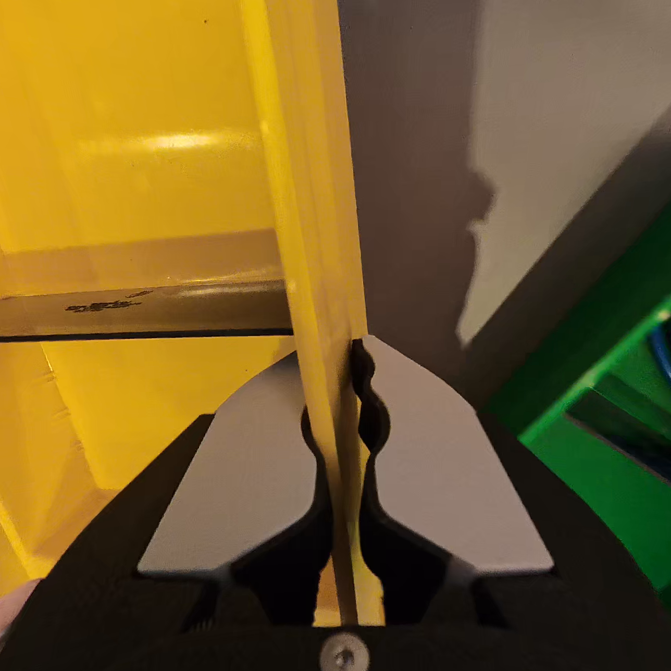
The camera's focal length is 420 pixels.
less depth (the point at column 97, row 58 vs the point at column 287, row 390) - The point at column 287, row 390.
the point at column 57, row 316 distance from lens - 16.1 cm.
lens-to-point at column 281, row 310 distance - 13.2 cm.
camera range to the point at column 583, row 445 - 26.2 cm.
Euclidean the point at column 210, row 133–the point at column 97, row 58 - 5.2 cm.
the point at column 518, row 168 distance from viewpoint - 23.0 cm.
